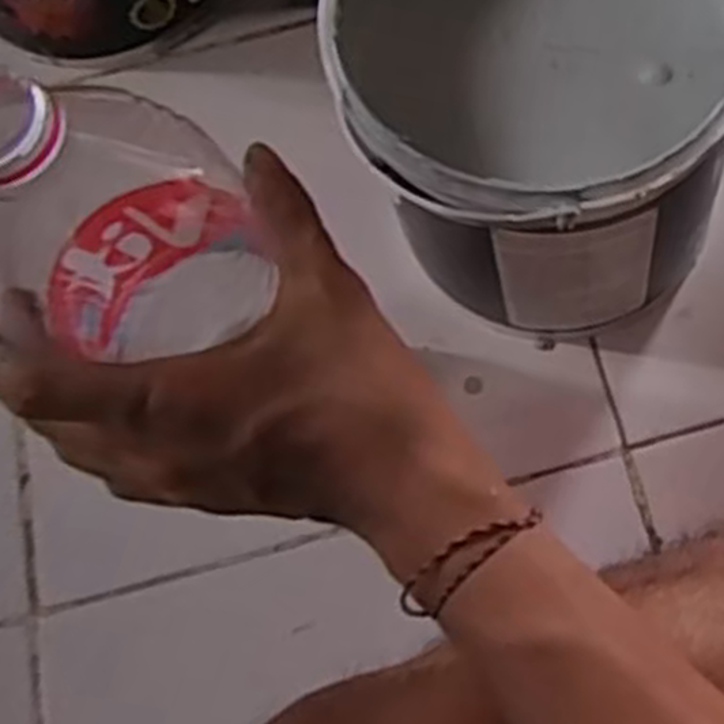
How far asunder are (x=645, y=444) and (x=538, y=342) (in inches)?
3.00

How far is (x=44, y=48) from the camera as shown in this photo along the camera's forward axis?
635 mm

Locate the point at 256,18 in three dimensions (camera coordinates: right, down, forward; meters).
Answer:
(-0.063, -0.207, 0.638)

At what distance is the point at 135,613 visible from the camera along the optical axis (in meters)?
0.561

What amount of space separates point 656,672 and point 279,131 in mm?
411

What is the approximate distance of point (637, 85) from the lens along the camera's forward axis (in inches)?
17.57

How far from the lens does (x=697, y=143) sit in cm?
38.3

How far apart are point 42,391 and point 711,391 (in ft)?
1.102

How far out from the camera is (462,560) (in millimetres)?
330

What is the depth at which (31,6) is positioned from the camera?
59.7cm

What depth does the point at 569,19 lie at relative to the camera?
460mm

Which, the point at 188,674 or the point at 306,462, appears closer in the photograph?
the point at 306,462

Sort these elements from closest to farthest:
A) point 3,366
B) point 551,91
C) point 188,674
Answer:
point 3,366 < point 551,91 < point 188,674

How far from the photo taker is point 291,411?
1.108 ft

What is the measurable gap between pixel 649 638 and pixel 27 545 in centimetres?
35.6

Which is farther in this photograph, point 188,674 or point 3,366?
point 188,674

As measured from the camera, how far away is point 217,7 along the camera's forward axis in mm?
639

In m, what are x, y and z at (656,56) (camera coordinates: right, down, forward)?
(0.130, -0.135, 0.448)

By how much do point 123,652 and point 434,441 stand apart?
0.276m

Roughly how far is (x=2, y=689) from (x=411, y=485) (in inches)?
12.25

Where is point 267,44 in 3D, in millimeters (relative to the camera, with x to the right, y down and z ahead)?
(-56, -190, 634)

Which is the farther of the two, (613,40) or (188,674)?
(188,674)

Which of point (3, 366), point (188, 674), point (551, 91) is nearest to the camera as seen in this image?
point (3, 366)
